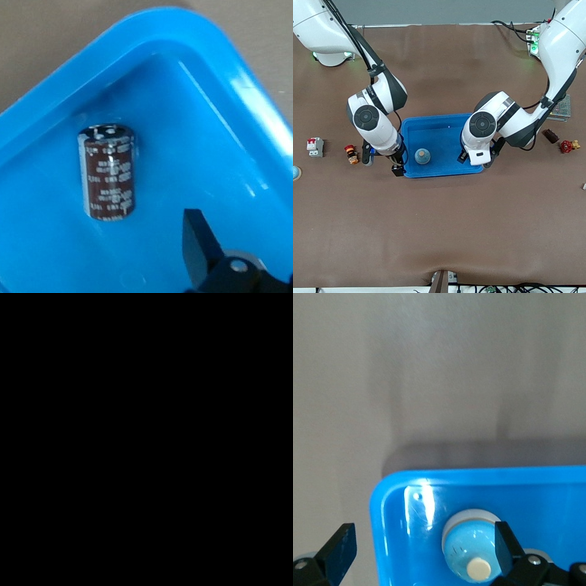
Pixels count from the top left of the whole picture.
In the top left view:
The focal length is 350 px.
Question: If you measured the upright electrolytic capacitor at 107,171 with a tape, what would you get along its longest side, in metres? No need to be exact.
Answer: 0.05 meters

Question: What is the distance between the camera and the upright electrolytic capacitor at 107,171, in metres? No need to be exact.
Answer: 0.18 meters

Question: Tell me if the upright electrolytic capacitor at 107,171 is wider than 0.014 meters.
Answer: yep

